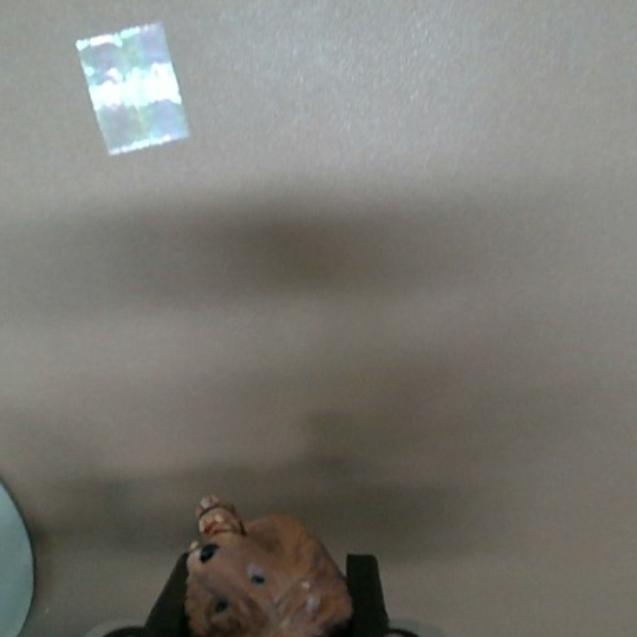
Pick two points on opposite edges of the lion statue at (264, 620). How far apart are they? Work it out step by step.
Physical size ~ 3.4 cm
Opposite edges: (188, 620), (352, 620)
Apparent size = 352 - 188 = 164 px
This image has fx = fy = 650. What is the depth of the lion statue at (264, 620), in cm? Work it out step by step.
Distance from the camera = focal length * physical size / apparent size = 650 * 3.4 / 164 = 13.5 cm
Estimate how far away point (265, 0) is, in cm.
16.9
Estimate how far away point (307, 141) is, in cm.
18.0
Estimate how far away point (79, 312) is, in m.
0.192
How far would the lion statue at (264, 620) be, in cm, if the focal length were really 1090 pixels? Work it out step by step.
Distance from the camera = focal length * physical size / apparent size = 1090 * 3.4 / 164 = 22.6 cm
